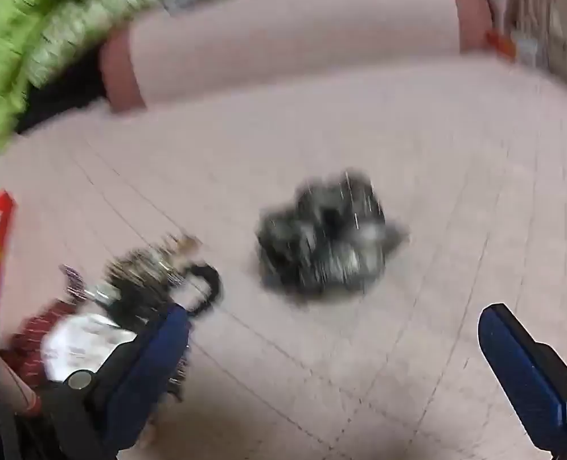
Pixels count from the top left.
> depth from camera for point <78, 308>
Around 27.0 cm.
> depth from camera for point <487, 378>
Around 17.7 cm.
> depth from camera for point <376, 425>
Around 17.6 cm.
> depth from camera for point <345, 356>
Around 21.3 cm.
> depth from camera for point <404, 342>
Around 21.1 cm.
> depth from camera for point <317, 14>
Around 52.4 cm.
